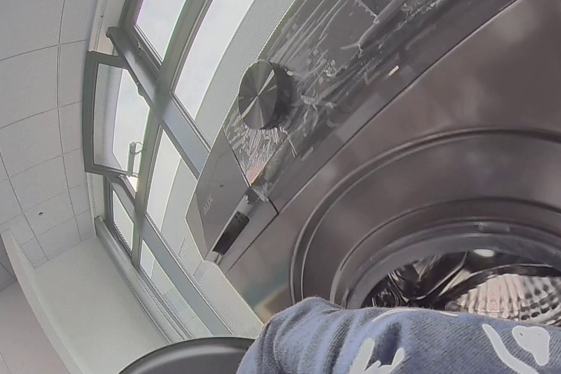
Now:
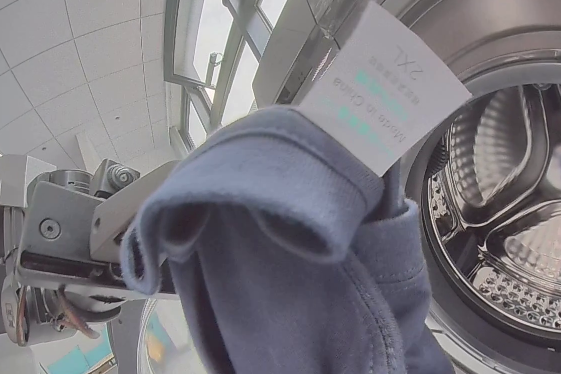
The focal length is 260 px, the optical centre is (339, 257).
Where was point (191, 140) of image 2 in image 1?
[117, 229]
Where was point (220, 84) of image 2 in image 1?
[142, 173]
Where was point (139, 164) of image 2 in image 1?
[67, 260]
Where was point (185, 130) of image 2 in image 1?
[110, 219]
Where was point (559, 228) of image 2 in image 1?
[491, 288]
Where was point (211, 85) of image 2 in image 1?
[132, 173]
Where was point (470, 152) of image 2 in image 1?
hidden
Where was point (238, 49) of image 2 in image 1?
[157, 138]
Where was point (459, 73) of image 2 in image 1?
[394, 241]
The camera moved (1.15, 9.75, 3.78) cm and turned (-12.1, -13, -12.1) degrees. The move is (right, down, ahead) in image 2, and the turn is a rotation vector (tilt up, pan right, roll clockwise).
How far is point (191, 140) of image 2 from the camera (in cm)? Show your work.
Match in image 1: (117, 229)
Lens distortion: too large to triangulate
Depth by eye ≈ 350.1 cm
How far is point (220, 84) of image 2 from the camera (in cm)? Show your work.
Match in image 1: (142, 173)
Lens distortion: too large to triangulate
Depth by eye ≈ 199.4 cm
